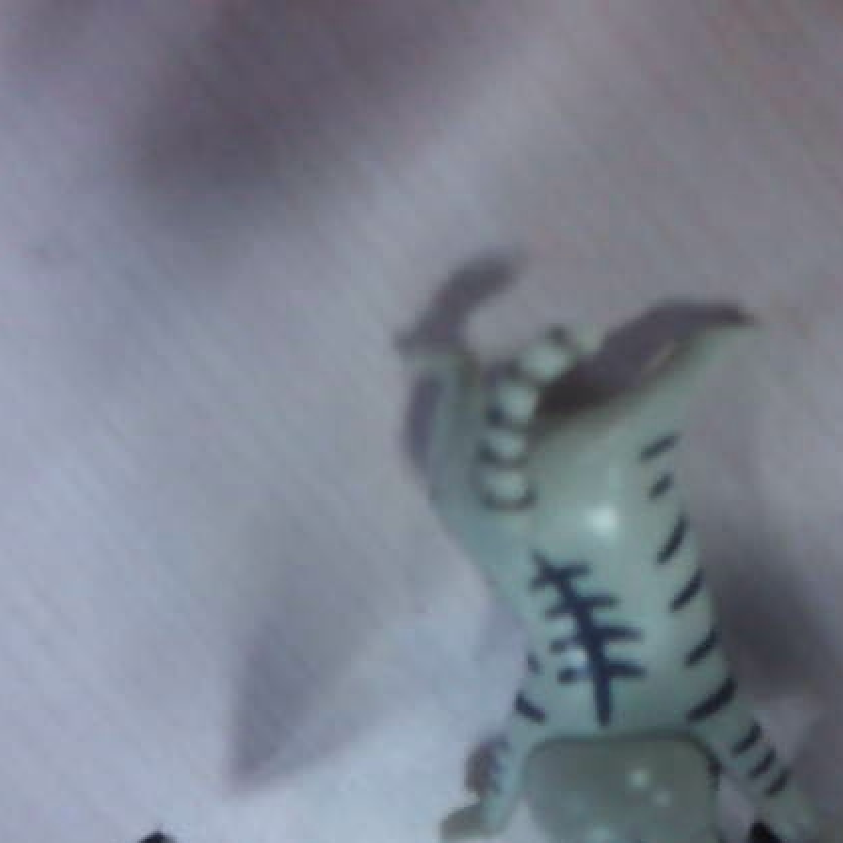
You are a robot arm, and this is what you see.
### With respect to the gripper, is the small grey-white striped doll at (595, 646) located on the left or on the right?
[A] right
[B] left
[A] right

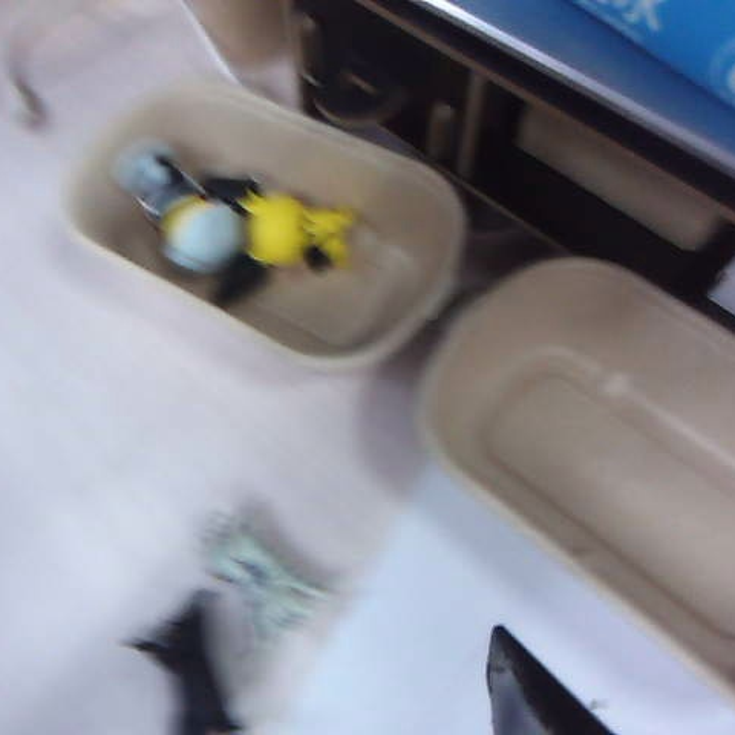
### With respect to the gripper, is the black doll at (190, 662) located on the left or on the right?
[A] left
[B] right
[A] left

